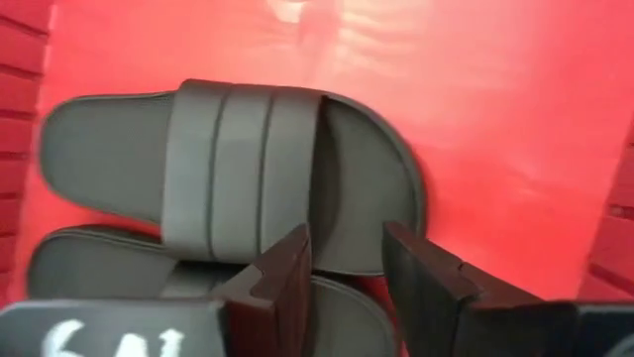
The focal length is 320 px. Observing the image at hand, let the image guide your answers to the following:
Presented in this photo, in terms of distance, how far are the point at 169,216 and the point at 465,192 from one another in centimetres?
15.5

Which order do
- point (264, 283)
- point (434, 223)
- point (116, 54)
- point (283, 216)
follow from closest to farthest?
point (264, 283) → point (283, 216) → point (434, 223) → point (116, 54)

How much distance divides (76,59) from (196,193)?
17.9cm

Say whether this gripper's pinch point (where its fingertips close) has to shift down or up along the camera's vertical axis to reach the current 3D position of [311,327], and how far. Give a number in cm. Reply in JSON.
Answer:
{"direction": "down", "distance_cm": 5.8}

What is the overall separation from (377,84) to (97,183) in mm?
186

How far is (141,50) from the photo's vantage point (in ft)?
0.741

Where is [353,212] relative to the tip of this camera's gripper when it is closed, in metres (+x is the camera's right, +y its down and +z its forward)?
(0.007, -0.003, 0.056)

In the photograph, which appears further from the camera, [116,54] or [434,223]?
[116,54]

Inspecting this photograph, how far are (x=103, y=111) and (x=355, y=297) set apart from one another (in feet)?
0.624

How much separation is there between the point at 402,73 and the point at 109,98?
0.182 m

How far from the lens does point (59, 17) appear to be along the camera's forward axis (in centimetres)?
24.3

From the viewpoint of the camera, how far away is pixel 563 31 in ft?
0.532

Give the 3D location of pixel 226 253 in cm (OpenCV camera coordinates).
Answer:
(-4.6, 3.6, 16.0)

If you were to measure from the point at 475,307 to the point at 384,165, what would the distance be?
0.115 m

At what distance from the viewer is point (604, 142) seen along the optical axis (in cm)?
15.5

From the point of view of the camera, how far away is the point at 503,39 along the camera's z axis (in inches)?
6.69

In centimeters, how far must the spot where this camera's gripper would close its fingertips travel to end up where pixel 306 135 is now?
6.2

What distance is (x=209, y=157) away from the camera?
0.512 feet

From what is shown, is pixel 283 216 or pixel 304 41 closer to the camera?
pixel 283 216

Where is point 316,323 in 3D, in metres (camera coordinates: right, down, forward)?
(-0.002, 0.076, 0.171)

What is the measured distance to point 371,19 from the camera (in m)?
0.185

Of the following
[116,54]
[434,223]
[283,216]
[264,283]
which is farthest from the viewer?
[116,54]

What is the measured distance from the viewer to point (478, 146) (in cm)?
17.3

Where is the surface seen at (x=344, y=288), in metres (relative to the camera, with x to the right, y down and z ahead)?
(0.013, 0.057, 0.171)

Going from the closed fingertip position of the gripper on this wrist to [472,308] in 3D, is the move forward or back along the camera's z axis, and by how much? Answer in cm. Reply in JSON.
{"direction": "back", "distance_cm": 5.5}

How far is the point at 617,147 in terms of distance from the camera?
15.3 centimetres

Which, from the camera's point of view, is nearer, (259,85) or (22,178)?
(259,85)
